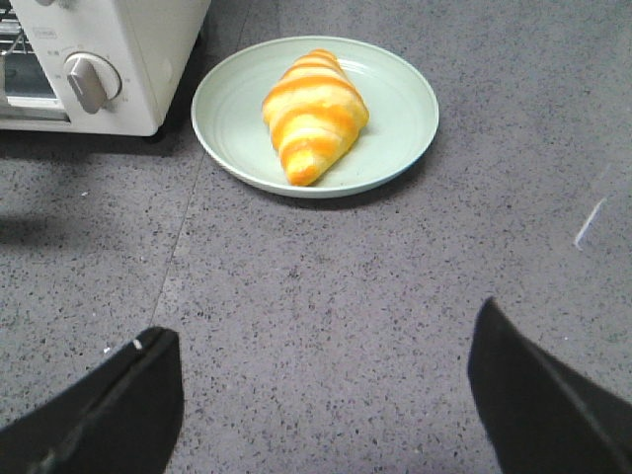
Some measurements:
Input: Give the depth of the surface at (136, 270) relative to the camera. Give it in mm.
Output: The depth is 323 millimeters.
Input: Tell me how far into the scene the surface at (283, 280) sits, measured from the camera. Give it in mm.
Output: That's 319 millimeters.
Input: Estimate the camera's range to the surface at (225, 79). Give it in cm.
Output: Roughly 42.3 centimeters from the viewpoint.
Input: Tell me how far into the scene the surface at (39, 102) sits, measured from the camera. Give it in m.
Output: Somewhere near 0.360 meters.
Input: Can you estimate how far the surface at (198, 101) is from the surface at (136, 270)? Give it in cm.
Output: Straight line: 15.1 centimeters.
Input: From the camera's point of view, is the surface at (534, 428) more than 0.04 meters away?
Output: Yes.
